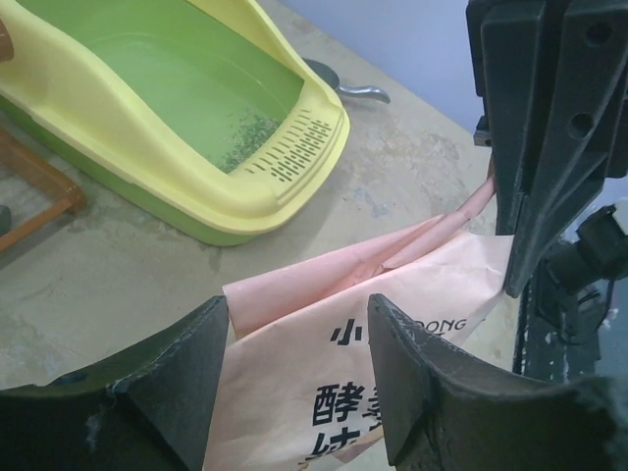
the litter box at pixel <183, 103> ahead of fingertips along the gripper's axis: 38.7 centimeters
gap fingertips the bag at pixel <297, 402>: 4.9 centimeters
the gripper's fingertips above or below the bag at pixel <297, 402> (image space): above
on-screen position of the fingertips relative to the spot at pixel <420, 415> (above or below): above
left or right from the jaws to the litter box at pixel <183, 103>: left
